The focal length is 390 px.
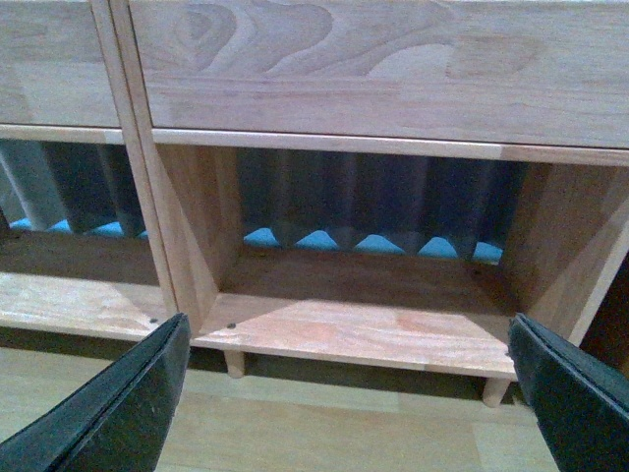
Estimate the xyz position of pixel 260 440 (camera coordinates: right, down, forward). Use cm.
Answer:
(-9.1, 33.6, 65.6)

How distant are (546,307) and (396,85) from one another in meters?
0.446

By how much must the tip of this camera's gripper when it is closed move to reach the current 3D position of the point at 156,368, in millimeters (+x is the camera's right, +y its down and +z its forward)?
(-41, 4, -18)

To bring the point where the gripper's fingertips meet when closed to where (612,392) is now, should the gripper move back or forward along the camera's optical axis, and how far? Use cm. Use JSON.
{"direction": "back", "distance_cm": 2.9}

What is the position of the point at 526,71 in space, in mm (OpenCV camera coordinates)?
(192, -154, 353)

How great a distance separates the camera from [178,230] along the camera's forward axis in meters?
0.541

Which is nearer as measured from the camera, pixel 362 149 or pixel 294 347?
pixel 362 149

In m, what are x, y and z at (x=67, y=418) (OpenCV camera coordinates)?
(-0.042, 0.030, 0.065)

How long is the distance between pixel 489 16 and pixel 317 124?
0.178 metres

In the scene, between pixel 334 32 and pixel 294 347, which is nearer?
pixel 334 32

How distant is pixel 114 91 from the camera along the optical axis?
40.3 centimetres

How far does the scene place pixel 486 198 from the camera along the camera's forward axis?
0.766 metres

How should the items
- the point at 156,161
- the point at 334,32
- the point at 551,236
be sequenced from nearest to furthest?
the point at 334,32, the point at 156,161, the point at 551,236

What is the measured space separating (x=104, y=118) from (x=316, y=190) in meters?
0.458

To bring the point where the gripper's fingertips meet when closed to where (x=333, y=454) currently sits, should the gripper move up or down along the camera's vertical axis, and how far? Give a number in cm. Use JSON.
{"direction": "down", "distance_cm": 32.8}

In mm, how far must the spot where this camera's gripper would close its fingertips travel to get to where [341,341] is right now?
567

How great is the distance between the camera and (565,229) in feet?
1.808

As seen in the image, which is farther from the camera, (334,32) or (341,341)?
(341,341)

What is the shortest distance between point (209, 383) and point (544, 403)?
2.419ft

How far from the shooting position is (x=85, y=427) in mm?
63

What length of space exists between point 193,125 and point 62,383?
0.604m

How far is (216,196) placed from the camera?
668 mm

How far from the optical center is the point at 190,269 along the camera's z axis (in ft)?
1.979

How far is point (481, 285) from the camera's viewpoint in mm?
775

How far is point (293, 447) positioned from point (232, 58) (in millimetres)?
588

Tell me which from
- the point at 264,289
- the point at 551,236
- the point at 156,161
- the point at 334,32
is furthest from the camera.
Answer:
the point at 264,289

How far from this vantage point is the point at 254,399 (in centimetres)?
71.4
